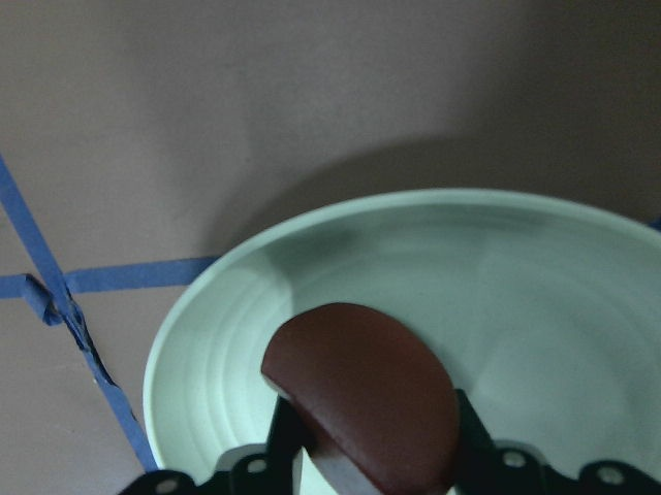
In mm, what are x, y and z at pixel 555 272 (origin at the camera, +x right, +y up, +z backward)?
(61, -6, -131)

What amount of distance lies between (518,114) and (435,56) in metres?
0.026

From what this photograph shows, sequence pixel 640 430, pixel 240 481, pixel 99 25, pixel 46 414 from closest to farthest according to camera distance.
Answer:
1. pixel 240 481
2. pixel 99 25
3. pixel 640 430
4. pixel 46 414

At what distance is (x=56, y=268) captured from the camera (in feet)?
0.573

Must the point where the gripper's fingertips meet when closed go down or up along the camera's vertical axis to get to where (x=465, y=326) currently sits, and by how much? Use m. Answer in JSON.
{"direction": "up", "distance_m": 0.034}

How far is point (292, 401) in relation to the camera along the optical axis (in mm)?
133

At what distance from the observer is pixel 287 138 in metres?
0.135

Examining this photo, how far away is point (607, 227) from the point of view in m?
0.106

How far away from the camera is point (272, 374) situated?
0.139m

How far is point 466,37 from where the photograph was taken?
0.379ft

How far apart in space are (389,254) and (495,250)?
2.9 cm

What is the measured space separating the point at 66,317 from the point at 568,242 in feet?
0.580

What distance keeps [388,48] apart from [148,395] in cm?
12.9

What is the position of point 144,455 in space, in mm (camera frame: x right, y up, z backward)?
(-87, -95, -219)

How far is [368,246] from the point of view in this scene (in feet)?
0.447

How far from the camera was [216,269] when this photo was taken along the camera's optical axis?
132 millimetres

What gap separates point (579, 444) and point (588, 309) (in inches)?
2.23

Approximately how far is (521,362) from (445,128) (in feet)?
0.257

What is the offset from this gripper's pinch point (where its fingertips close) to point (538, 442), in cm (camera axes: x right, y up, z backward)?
(5.8, -1.0, -0.5)

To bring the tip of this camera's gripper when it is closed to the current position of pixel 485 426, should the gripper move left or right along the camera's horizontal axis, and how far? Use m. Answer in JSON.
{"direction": "right", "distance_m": 0.041}

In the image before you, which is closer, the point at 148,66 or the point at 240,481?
the point at 240,481

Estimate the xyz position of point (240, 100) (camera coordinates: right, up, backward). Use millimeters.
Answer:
(-26, 41, -133)

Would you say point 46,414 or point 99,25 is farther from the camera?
point 46,414

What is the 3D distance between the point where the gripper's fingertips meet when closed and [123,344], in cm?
10.0

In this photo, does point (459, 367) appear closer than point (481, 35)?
No

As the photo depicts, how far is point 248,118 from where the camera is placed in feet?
0.441

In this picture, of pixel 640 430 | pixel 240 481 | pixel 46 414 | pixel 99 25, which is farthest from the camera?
pixel 46 414
